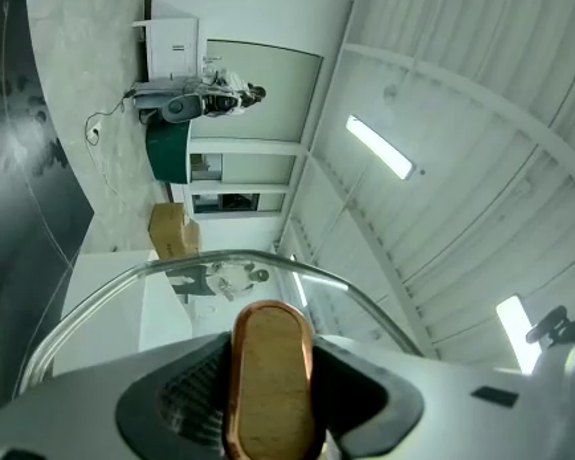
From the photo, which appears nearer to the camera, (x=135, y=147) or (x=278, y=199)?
(x=135, y=147)

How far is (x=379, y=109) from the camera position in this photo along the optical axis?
2.216m

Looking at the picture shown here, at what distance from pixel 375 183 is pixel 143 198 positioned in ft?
9.911

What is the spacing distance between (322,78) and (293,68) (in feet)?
1.665

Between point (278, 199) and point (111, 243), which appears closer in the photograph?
point (111, 243)

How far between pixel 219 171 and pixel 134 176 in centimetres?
201.9

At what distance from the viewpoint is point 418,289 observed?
1931 mm

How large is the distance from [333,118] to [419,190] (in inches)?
80.62

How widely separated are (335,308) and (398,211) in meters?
2.104

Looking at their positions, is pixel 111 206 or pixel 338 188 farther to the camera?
pixel 338 188

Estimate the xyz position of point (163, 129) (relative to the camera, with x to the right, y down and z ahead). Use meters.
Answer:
(-1.640, -1.377, 2.242)

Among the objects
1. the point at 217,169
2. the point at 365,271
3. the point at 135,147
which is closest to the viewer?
the point at 135,147

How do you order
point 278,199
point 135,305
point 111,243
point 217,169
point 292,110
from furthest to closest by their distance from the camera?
point 278,199 > point 217,169 > point 292,110 > point 111,243 > point 135,305

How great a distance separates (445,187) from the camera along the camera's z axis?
1.600m

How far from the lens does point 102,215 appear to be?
4.071 feet

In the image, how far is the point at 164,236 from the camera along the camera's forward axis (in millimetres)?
2443

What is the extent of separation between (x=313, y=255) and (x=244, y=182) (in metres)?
2.089

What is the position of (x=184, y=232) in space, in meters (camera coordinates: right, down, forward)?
(-1.480, 0.033, 2.667)

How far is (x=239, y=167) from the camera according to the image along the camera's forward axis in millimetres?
3798

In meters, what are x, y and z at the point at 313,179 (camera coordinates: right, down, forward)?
(0.530, -1.024, 4.005)

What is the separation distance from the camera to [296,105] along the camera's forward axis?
3.137 m

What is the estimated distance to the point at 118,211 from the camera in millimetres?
1523

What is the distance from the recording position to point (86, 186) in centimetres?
101.3
